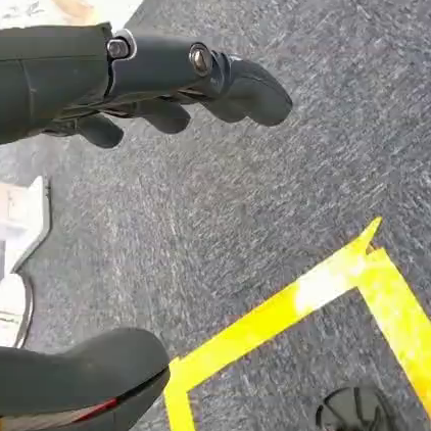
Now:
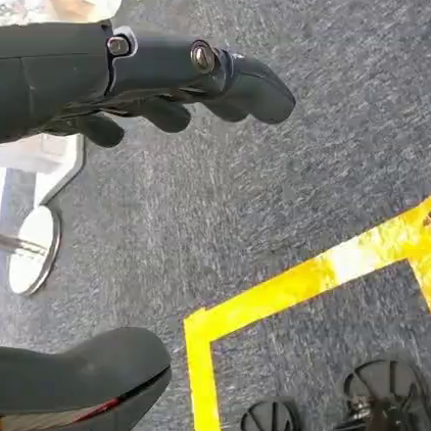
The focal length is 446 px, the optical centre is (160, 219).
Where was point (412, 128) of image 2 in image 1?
[345, 165]
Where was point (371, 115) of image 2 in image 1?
[308, 157]
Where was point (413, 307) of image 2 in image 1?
[368, 333]
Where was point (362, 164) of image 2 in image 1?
[306, 203]
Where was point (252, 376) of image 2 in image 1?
[230, 420]
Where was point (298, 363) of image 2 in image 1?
[272, 401]
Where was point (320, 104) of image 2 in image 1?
[263, 151]
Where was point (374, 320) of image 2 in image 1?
[335, 349]
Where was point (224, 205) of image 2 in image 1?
[186, 254]
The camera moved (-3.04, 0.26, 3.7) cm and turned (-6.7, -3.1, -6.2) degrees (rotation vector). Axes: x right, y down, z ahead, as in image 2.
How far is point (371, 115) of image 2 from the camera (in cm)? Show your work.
Match in image 1: (308, 157)
Lens distortion: small
With the camera's turn undone = (308, 157) rotated by (6.7, 3.1, 6.2) degrees = (348, 120)
Parallax in x = 348 - 371 = -23 px
Pixels from centre = 348 - 160 = 188 px
Depth = (focal length · move right - pixels from centre · move ahead) / parallax = (446 · (-3.04) - 188 · 3.7) / (-23) = (-1355.84 - 695.6) / (-23) = -2051.44 / (-23) = 89.2 cm
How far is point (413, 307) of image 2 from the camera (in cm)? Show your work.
Match in image 1: (368, 333)
Lens distortion: small
With the camera's turn undone = (368, 333) rotated by (6.7, 3.1, 6.2) degrees = (381, 304)
Parallax in x = 381 - 413 = -32 px
Pixels from centre = 381 - 160 = 221 px
Depth = (focal length · move right - pixels from centre · move ahead) / parallax = (446 · (-3.04) - 221 · 3.7) / (-32) = (-1355.84 - 817.7) / (-32) = -2173.54 / (-32) = 67.9 cm
